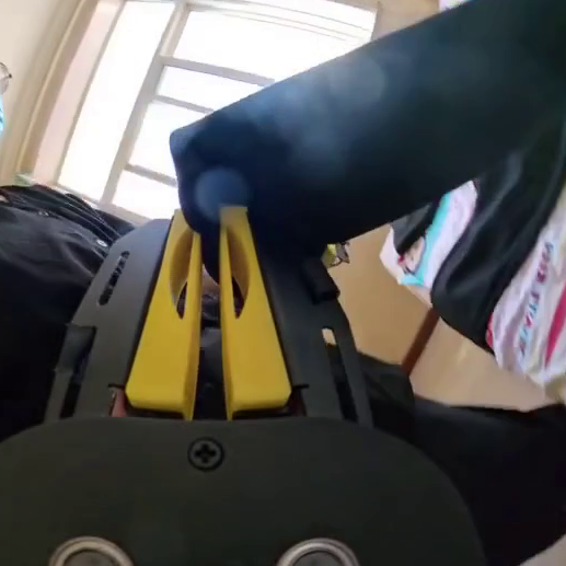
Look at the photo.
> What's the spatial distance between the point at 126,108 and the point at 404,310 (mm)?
That's roughly 2443 millimetres.
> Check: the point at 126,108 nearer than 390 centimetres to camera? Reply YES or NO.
YES.
